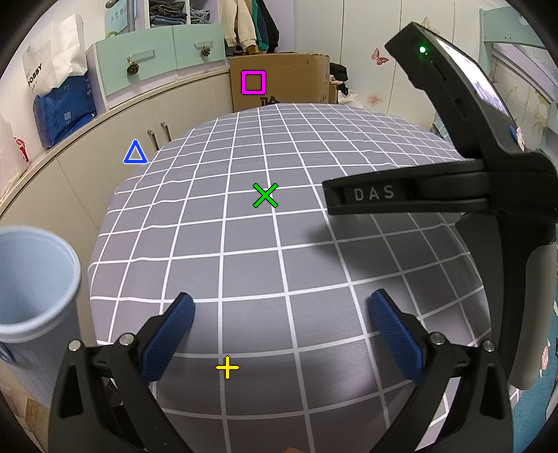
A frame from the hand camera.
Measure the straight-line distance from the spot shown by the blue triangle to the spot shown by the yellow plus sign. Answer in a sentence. Measured point to point, the spot shown by the blue triangle and the spot shown by the yellow plus sign are 29.8 inches apart.
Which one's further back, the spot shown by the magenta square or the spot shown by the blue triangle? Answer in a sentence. Of the spot shown by the magenta square and the spot shown by the blue triangle, the one sitting further away is the spot shown by the magenta square.
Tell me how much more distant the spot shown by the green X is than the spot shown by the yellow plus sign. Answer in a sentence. Depth-wise, the spot shown by the green X exceeds the spot shown by the yellow plus sign by 3.5 inches.
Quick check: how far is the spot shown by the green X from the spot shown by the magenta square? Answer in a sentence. Going straight from the spot shown by the green X to the spot shown by the magenta square covers 38.3 inches.
